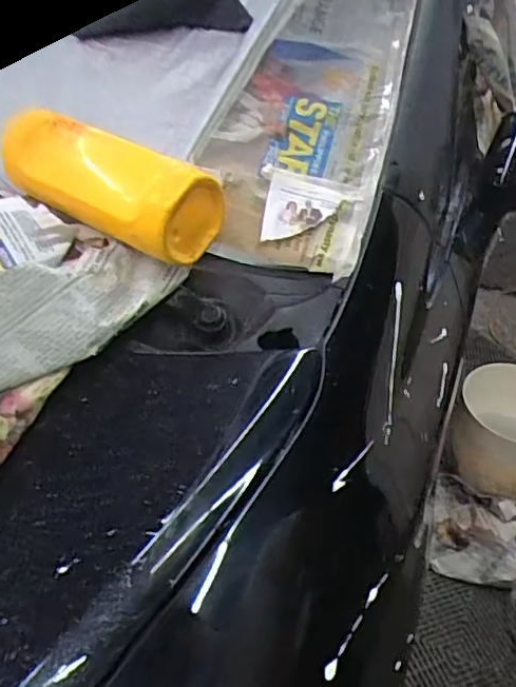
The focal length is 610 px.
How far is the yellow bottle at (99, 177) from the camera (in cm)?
53.9
